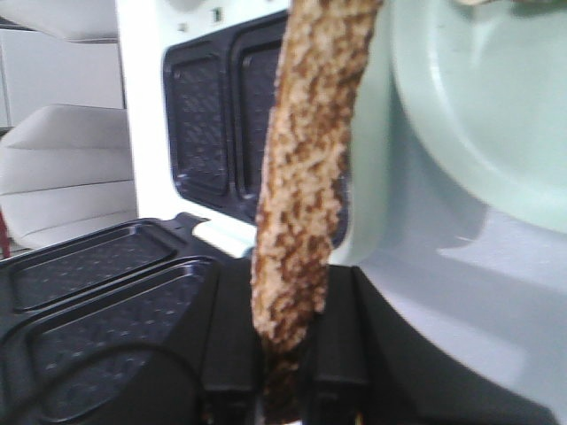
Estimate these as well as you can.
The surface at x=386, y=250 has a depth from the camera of 11.2 inches.
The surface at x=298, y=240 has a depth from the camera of 3.2 inches.
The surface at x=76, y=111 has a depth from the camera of 53.8 inches.
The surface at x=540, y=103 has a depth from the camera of 7.6 inches.
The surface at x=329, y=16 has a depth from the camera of 2.8 inches.
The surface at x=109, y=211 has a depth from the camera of 57.8 inches.
